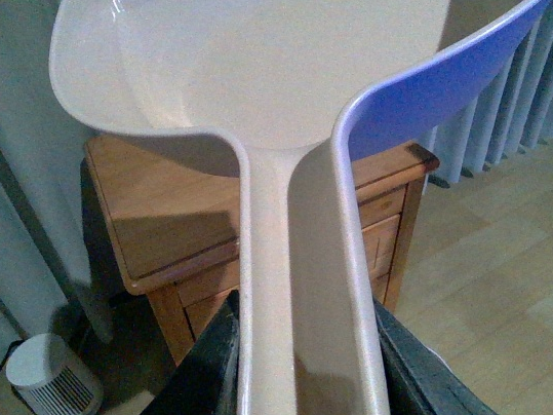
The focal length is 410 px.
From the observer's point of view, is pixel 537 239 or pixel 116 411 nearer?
pixel 116 411

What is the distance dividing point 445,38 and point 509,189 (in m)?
1.324

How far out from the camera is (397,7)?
0.198 meters

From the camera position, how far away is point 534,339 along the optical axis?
0.909 m

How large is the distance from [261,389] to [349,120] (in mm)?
61

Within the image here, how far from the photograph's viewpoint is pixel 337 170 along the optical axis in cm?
9.2

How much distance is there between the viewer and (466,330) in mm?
939

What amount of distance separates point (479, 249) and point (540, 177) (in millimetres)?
436

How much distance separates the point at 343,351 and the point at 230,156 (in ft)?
0.201

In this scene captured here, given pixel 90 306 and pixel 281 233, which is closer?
pixel 281 233

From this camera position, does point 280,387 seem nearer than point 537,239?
Yes

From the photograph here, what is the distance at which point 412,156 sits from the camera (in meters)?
0.638

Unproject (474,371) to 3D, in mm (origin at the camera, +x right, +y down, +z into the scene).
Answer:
(418, 345, 861)

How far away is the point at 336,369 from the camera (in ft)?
0.258

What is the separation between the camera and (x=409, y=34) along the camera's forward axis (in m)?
0.190

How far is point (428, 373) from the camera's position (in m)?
0.070

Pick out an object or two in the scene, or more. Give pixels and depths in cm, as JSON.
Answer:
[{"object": "small white ribbed cylinder", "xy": [55, 379], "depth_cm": 72.9}]

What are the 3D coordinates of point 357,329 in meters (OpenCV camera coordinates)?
(0.015, 0.023, 0.076)
